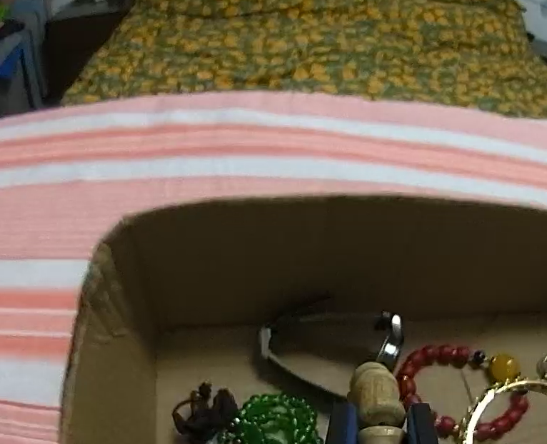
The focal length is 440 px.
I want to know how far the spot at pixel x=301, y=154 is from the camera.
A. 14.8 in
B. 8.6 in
A. 14.8 in
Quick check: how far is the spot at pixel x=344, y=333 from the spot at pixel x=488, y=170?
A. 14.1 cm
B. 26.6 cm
B. 26.6 cm
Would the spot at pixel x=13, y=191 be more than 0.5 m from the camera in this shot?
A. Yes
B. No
B. No
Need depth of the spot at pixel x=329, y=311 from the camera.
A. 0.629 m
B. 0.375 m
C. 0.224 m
C. 0.224 m
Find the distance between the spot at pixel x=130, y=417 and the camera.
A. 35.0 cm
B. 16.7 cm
B. 16.7 cm
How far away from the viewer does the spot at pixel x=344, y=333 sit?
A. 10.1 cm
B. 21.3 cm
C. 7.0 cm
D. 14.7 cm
B. 21.3 cm
